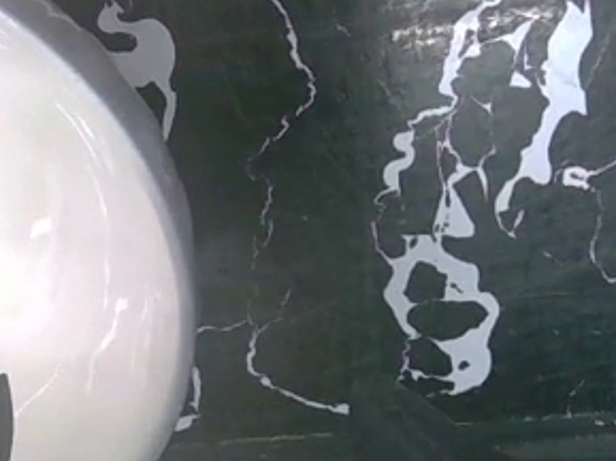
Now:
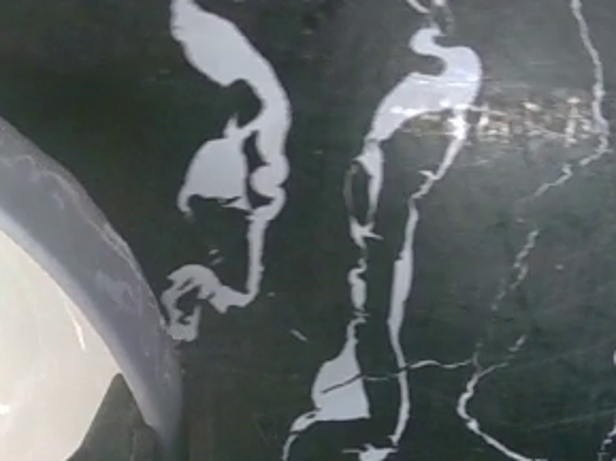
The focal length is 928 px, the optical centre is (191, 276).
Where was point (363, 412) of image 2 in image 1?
hidden
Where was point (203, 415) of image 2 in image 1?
on the gripper
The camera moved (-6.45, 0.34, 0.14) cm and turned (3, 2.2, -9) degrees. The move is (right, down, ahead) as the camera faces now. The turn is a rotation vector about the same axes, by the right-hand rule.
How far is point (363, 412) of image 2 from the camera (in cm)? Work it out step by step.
In image 1: hidden, so can't triangulate
Depth ≈ 22.7 cm
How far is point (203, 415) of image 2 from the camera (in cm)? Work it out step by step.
In image 1: it moves with the camera, so can't triangulate
Depth ≈ 12.1 cm
